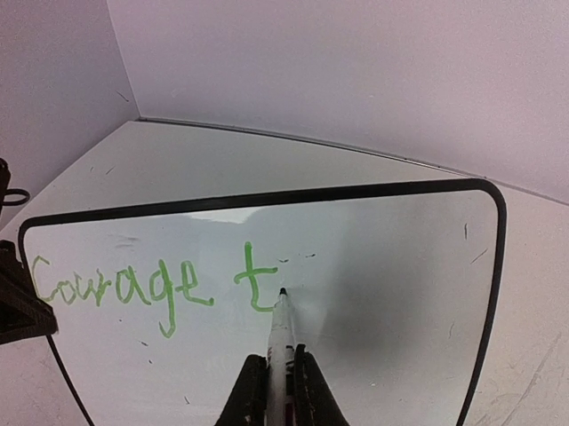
Comparing how far pixel x=124, y=261 and pixel x=99, y=207 are from the camera, the nearer is pixel x=124, y=261.
